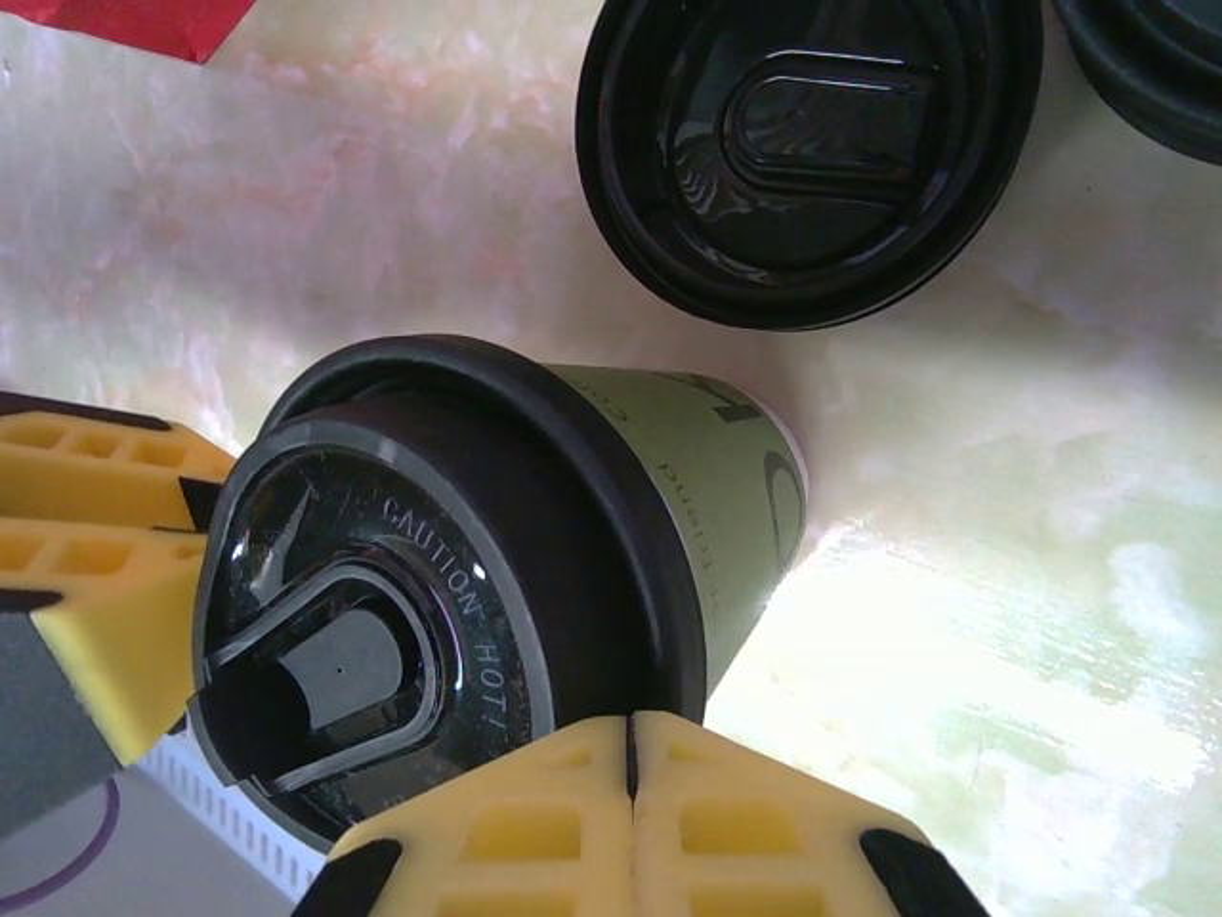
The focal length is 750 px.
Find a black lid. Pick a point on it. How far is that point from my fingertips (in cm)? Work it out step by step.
Where the fingertips would meet: pixel (630, 751), depth ≈ 9.3 cm
Black lid: pixel (791, 161), depth ≈ 16.0 cm
Forward = object depth − fingertip depth = 16.0 − 9.3 = 6.7 cm
Right of the fingertips ≈ 3.6 cm
Down from the fingertips ≈ -10.1 cm
Total distance = √(forward² + right² + down²) = √(6.7² + 3.6² + (-10.1)²) = 12.6 cm
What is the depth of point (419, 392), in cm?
10.8
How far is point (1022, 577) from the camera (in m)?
0.171
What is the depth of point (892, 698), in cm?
19.1
